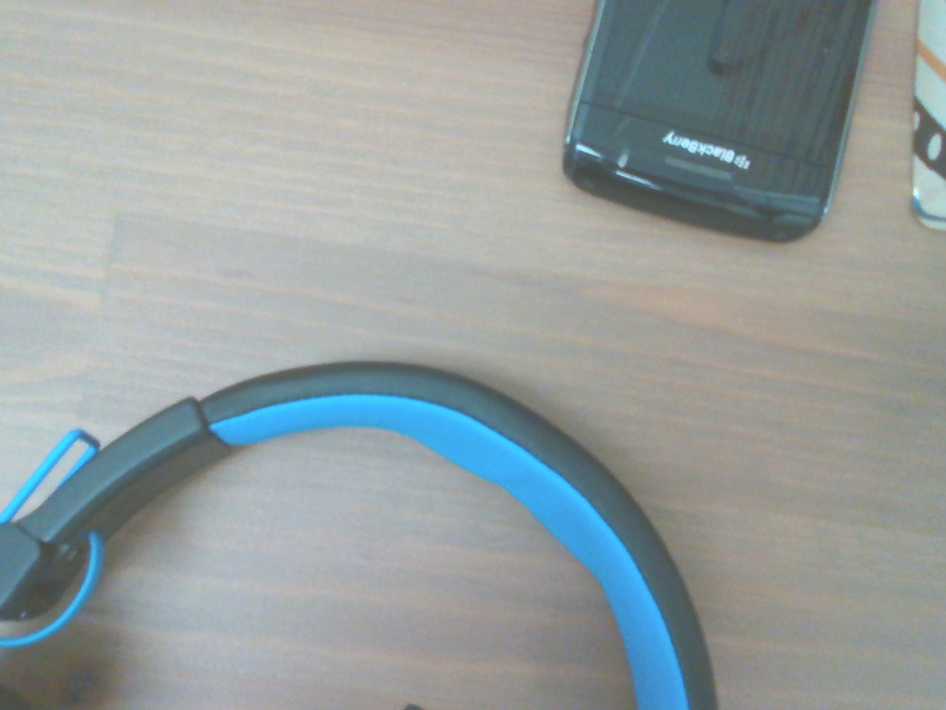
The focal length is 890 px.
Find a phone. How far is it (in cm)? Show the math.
Position in the image: (711, 111)
Opposite edges: (580, 70), (847, 125)
Apparent size = √((847 − 580)² + (125 − 70)²) = 273 px
Real size ≈ 5.2 cm
Distance = focal length × real size / apparent size = 890 × 5.2 / 273 = 17.0 cm
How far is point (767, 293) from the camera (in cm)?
18.1
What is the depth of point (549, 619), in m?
0.174
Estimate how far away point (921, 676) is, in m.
0.175
